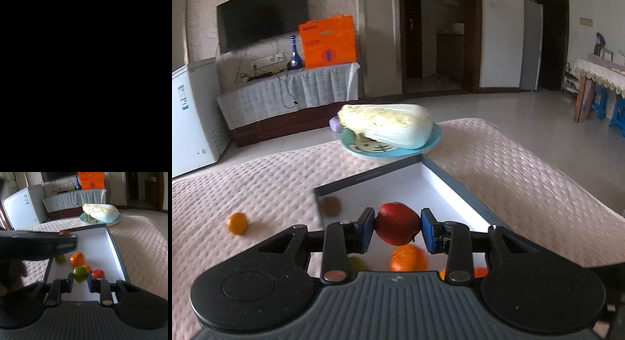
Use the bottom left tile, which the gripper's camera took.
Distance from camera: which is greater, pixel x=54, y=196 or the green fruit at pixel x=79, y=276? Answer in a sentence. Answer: Comparing the green fruit at pixel x=79, y=276 and pixel x=54, y=196, the more distant object is pixel x=54, y=196.
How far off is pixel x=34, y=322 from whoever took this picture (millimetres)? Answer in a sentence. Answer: In camera coordinates, pixel x=34, y=322 has a depth of 36 millimetres.
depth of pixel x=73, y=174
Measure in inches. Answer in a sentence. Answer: The range from the camera to pixel x=73, y=174 is 55.3 inches.
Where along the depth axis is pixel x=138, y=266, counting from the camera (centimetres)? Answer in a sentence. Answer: Looking through the camera, pixel x=138, y=266 is about 22.6 centimetres away.
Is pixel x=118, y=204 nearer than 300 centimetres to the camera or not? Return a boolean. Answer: True
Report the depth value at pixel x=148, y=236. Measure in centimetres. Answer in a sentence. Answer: In camera coordinates, pixel x=148, y=236 has a depth of 31.0 centimetres.
